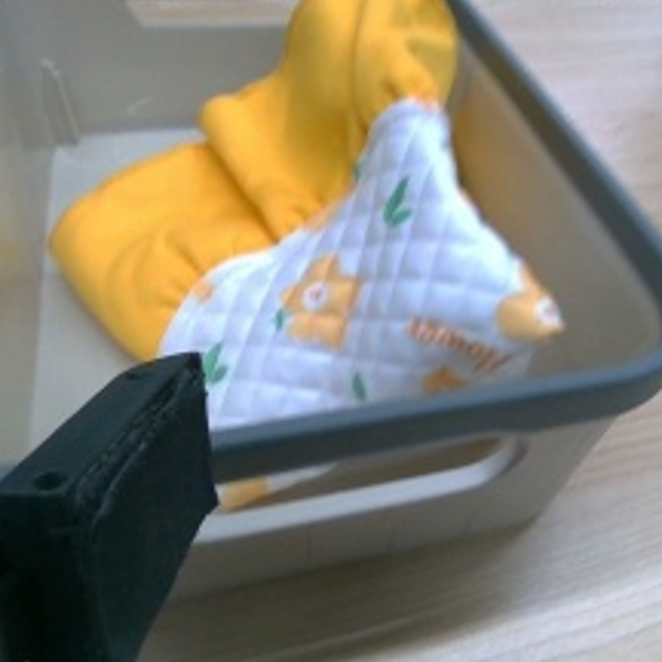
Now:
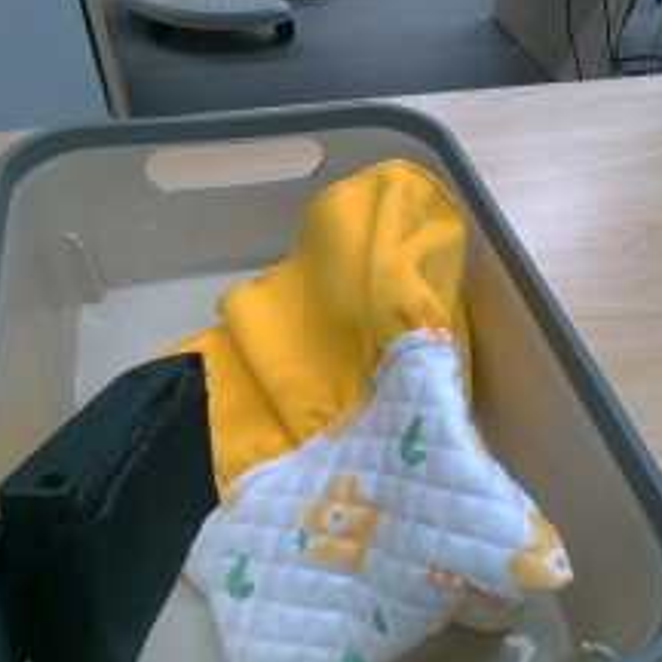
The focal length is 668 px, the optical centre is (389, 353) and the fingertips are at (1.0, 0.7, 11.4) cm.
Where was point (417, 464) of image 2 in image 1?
[402, 223]
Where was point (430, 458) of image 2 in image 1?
[415, 213]
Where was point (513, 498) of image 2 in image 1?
[501, 249]
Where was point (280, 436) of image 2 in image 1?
[260, 234]
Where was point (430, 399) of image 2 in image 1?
[417, 159]
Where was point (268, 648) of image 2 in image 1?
[241, 424]
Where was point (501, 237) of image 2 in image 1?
[493, 52]
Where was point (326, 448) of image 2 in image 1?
[307, 240]
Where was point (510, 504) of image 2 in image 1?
[498, 253]
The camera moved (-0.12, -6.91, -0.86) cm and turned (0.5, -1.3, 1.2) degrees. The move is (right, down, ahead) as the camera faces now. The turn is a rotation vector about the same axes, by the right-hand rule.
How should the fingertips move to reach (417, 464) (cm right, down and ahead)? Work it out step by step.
Match in image 1: (402, 223)
Lens distortion: small
Corrected for the turn = (402, 223) rotated by (-0.5, 1.3, -1.2) degrees = (414, 229)
Parallax in y = 229 - 464 = -235 px
Pixels from centre = 229 - 353 = -124 px
Depth = (focal length · move down - pixels from centre · move ahead) / parallax = (668 · (-6.91) - (-124) · (-0.86)) / (-235) = (-4615.88 - 106.64) / (-235) = -4722.52 / (-235) = 20.1 cm
Right of the camera = (x - centre x) · depth / focal length = (417 - 389) · 20.1 / 668 = 0.8 cm
Down from the camera = (y - centre y) · depth / focal length = (464 - 353) · 20.1 / 668 = 3.3 cm
Offset = (right, down, depth) - fingertips = (0.8, 3.3, 20.1) - (1.0, 0.7, 11.4) = (-0.2, 2.6, 8.7) cm
Between the fingers? no
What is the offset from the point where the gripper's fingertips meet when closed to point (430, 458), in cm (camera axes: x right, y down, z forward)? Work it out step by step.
Match in image 1: (415, 213)
Lens distortion: small
Corrected for the turn = (415, 213) rotated by (-0.5, 1.3, -1.2) degrees = (427, 218)
Parallax in y = 218 - 458 = -240 px
Pixels from centre = 218 - 353 = -135 px
Depth = (focal length · move down - pixels from centre · move ahead) / parallax = (668 · (-6.91) - (-135) · (-0.86)) / (-240) = (-4615.88 - 116.1) / (-240) = -4731.98 / (-240) = 19.7 cm
Right of the camera = (x - centre x) · depth / focal length = (430 - 389) · 19.7 / 668 = 1.2 cm
Down from the camera = (y - centre y) · depth / focal length = (458 - 353) · 19.7 / 668 = 3.1 cm
Offset = (right, down, depth) - fingertips = (1.2, 3.1, 19.7) - (1.0, 0.7, 11.4) = (0.2, 2.4, 8.3) cm
Between the fingers? no
